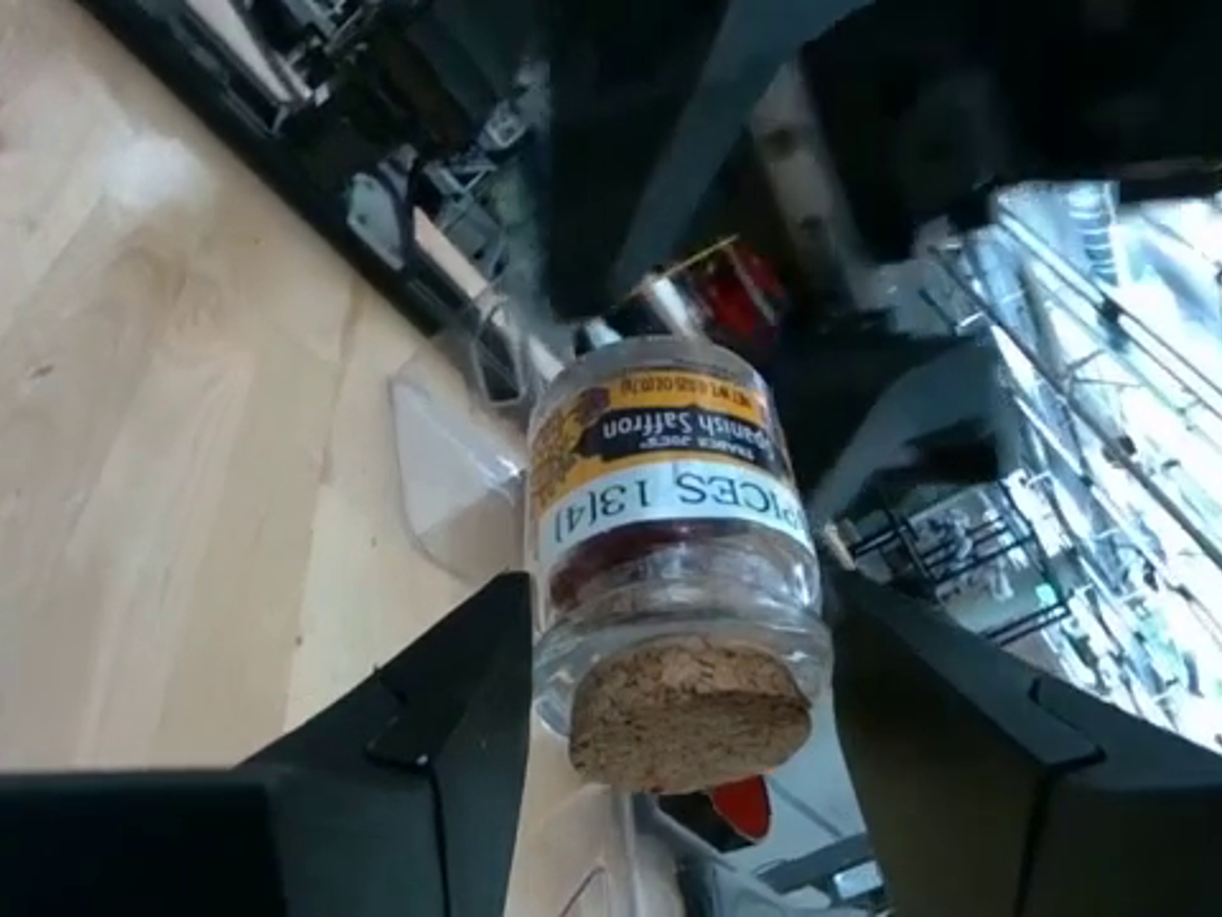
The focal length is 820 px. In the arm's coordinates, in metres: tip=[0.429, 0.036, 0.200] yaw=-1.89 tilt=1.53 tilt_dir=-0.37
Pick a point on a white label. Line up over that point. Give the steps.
White label: at (683, 487)
Where the gripper would land: (674, 604)
Offset right in the image: about -0.013 m
Offset up in the image: about -0.001 m
Image right, in the arm's axes = (cos(yaw), sin(yaw)) = (cos(-1.89), sin(-1.89)) = (-0.314, -0.949)
Image up, in the arm's axes = (-sin(yaw), cos(yaw)) = (0.949, -0.314)
Move = offset right * image right + offset up * image up = -0.013 * (-0.314, -0.949) + (-0.001) * (0.949, -0.314) = (0.003, 0.013) m
New position = tip + move = (0.429, 0.036) + (0.003, 0.013) = (0.432, 0.049) m
Length of the move = sqrt(0.003^2 + 0.013^2) = 0.013 m
Lined up already (within 0.02 m)? 0.013 < 0.02, so yes
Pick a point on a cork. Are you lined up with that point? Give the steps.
Cork: at (688, 722)
Where the gripper would land: (674, 604)
Offset right in the image: about 0.002 m
Offset up in the image: about -0.019 m
Image right, in the arm's axes = (cos(yaw), sin(yaw)) = (cos(-1.89), sin(-1.89)) = (-0.314, -0.949)
Image up, in the arm's axes = (-sin(yaw), cos(yaw)) = (0.949, -0.314)
Move = offset right * image right + offset up * image up = 0.002 * (-0.314, -0.949) + (-0.019) * (0.949, -0.314) = (-0.019, 0.004) m
New position = tip + move = (0.429, 0.036) + (-0.019, 0.004) = (0.410, 0.040) m
Length of the move = sqrt((-0.019)^2 + 0.004^2) = 0.019 m
Lined up (within 0.02 m)? 0.019 < 0.02, so yes
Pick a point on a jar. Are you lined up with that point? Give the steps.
Jar: at (678, 589)
Where the gripper would land: (674, 604)
Offset right in the image: about -0.009 m
Offset up in the image: about -0.014 m
Image right, in the arm's axes = (cos(yaw), sin(yaw)) = (cos(-1.89), sin(-1.89)) = (-0.314, -0.949)
Image up, in the arm's axes = (-sin(yaw), cos(yaw)) = (0.949, -0.314)
Move = offset right * image right + offset up * image up = -0.009 * (-0.314, -0.949) + (-0.014) * (0.949, -0.314) = (-0.010, 0.013) m
New position = tip + move = (0.429, 0.036) + (-0.010, 0.013) = (0.419, 0.049) m
Length of the move = sqrt((-0.010)^2 + 0.013^2) = 0.016 m
Lined up (within 0.02 m)? 0.016 < 0.02, so yes
